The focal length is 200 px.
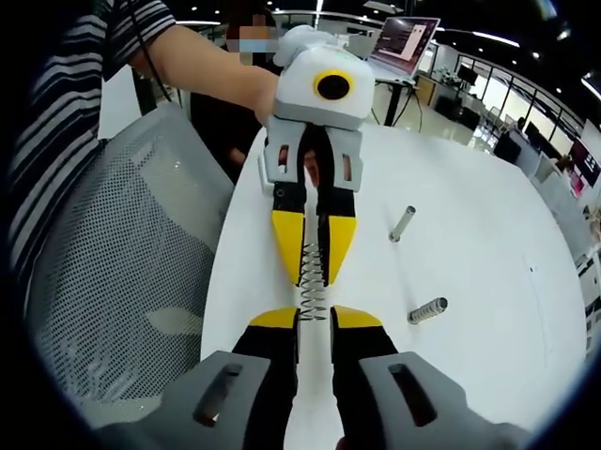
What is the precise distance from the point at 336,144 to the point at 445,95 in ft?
17.121

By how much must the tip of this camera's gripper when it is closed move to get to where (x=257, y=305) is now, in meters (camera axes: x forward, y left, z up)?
(0.062, 0.057, -0.023)

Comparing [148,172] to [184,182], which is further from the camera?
[184,182]

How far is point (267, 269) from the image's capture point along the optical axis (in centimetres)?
21.5

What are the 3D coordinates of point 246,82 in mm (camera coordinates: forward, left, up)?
(186, 75, 169)

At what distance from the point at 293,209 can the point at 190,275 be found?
16.2 centimetres

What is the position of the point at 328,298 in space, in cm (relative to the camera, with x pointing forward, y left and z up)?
(19.7, -2.0, -7.9)

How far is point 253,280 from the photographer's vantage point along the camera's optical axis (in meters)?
0.205

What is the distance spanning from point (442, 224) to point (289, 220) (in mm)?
270

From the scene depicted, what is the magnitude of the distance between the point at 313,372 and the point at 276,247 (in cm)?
14.8

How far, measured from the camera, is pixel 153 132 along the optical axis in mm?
158

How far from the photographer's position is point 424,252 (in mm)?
238

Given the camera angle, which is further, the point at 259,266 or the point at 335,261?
the point at 259,266

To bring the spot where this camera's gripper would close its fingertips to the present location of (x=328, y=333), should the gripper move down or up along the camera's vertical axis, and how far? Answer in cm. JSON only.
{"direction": "down", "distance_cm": 4.7}

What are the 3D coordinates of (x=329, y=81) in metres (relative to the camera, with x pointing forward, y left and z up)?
(0.110, -0.014, 0.096)

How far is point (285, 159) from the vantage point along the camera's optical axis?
14.4cm

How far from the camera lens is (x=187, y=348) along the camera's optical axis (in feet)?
0.531

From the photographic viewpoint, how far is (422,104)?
376.6 cm

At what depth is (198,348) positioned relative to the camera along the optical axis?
175 millimetres

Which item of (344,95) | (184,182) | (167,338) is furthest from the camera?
(184,182)

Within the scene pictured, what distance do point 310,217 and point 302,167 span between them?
0.126 m

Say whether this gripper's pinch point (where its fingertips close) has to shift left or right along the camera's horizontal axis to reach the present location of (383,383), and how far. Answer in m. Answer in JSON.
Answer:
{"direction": "right", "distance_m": 0.017}

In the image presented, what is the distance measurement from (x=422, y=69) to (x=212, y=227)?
19.174ft

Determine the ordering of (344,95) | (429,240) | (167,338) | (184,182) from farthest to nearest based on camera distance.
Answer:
1. (429,240)
2. (184,182)
3. (167,338)
4. (344,95)

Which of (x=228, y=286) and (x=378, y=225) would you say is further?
(x=378, y=225)

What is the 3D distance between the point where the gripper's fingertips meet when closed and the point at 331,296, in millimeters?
77

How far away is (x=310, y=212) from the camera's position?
274 mm
